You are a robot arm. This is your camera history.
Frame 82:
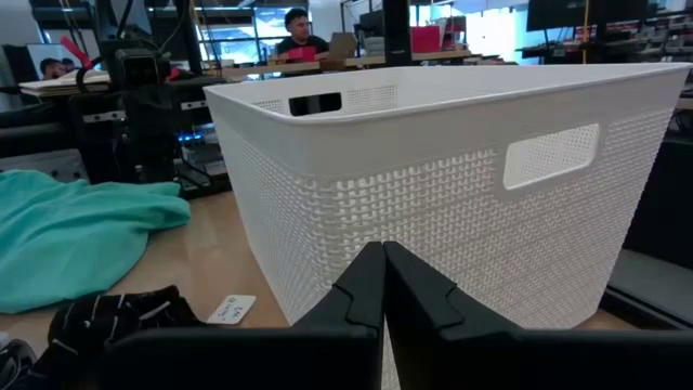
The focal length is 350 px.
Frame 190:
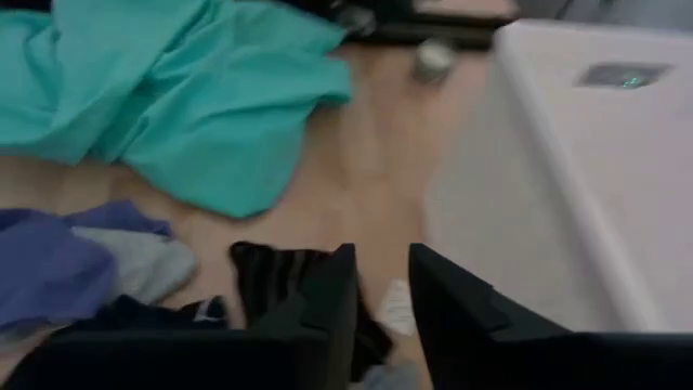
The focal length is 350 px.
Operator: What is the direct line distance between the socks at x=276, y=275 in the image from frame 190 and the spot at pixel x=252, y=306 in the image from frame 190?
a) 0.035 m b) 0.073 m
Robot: a
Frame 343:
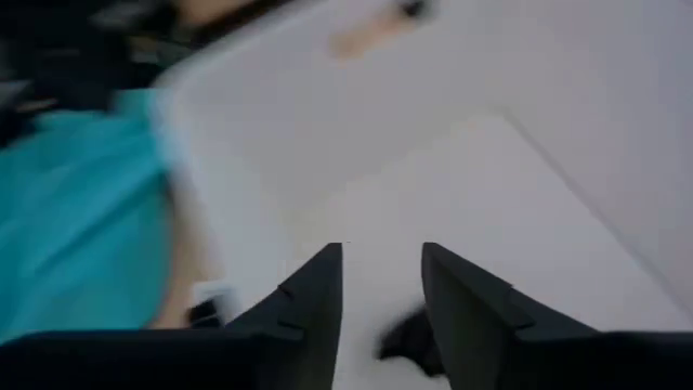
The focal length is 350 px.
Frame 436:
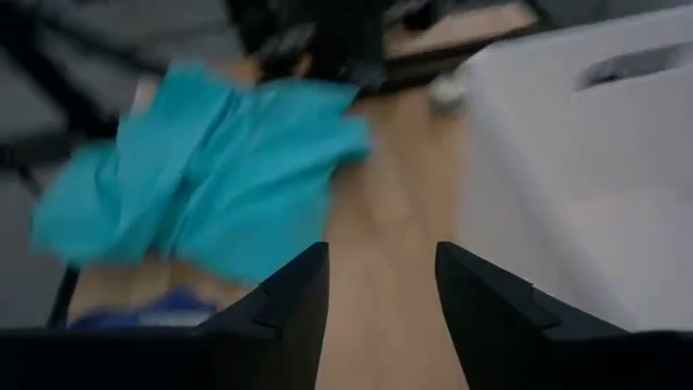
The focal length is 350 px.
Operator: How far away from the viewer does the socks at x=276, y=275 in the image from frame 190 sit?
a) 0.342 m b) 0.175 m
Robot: a
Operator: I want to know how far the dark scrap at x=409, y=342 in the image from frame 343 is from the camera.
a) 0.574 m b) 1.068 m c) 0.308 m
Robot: c
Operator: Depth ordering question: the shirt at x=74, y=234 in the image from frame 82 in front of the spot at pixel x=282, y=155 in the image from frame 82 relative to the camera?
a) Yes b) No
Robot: b
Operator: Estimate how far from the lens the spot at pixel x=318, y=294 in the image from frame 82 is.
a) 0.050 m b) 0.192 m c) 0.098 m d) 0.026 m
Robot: b
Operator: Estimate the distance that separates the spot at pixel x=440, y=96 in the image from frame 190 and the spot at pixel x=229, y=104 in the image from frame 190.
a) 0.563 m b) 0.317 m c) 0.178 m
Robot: b
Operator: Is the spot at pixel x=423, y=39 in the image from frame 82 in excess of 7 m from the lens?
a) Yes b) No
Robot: b
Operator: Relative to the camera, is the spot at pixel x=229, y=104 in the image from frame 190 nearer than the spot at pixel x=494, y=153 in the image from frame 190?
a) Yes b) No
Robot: b
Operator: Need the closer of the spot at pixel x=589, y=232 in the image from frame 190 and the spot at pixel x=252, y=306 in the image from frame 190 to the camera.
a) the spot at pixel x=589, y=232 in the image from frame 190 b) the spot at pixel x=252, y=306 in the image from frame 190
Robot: a
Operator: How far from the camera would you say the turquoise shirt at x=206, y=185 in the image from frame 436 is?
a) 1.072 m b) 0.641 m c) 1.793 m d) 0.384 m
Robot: d
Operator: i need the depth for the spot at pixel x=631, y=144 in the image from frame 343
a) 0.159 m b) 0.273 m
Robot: b
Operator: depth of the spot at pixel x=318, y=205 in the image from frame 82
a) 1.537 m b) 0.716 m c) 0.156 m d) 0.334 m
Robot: c
